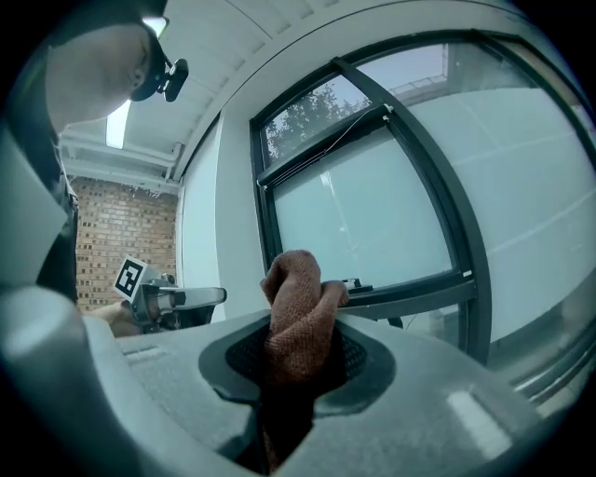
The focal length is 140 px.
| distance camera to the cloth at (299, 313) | 0.07 m. |
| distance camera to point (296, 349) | 0.06 m. |
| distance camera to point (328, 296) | 0.08 m. |
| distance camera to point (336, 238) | 0.68 m. |
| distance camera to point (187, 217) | 1.11 m. |
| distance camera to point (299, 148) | 0.74 m. |
